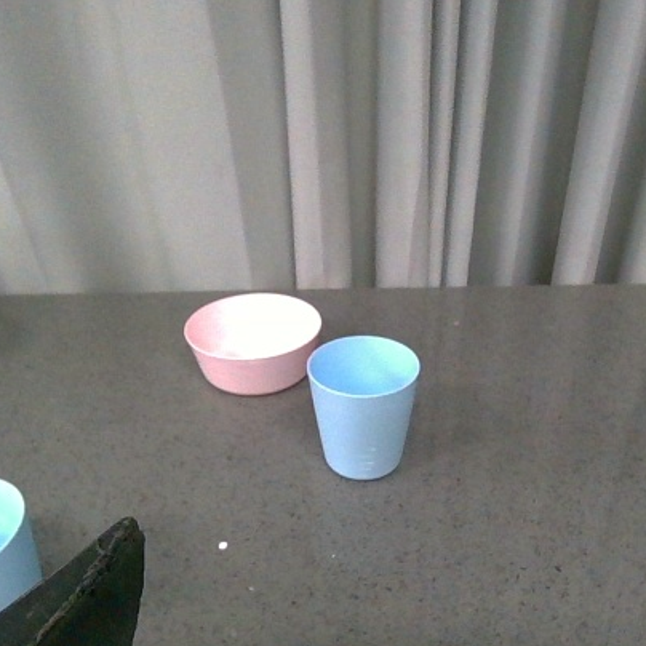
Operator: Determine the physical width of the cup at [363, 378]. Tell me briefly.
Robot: I'd put it at 6.4 centimeters.
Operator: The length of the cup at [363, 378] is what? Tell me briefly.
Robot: Somewhere around 10.3 centimeters.
